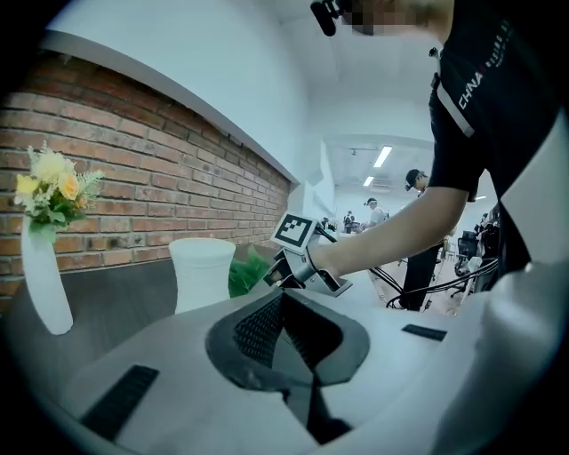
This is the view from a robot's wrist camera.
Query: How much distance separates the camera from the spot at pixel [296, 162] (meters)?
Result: 1.38 m
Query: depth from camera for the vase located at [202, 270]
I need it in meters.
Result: 0.09 m
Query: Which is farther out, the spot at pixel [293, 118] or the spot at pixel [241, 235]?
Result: the spot at pixel [293, 118]
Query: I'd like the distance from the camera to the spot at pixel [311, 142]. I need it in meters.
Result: 1.52 m
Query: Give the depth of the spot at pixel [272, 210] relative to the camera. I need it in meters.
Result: 1.31 m
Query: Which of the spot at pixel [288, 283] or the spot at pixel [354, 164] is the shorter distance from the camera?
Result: the spot at pixel [288, 283]
